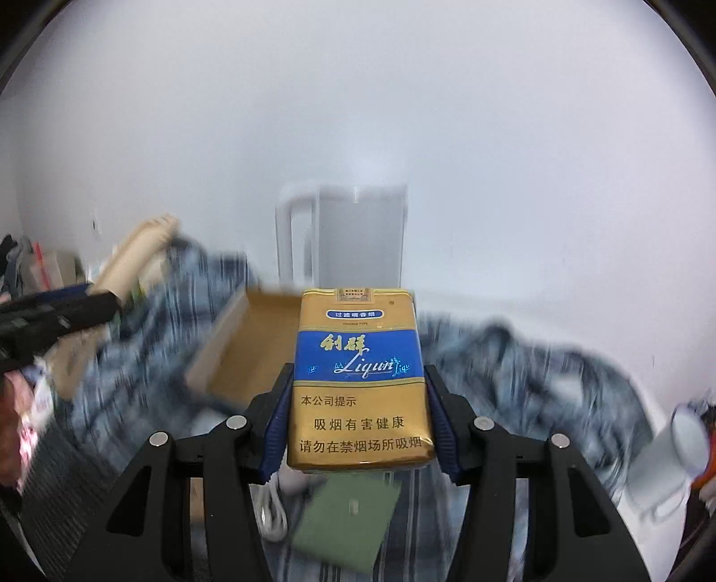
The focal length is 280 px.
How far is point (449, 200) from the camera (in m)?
0.433
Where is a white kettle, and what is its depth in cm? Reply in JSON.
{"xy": [354, 243], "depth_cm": 37.4}
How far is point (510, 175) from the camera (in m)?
0.384
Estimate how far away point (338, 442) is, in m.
0.087
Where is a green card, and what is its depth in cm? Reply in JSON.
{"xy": [347, 518], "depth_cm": 17.9}
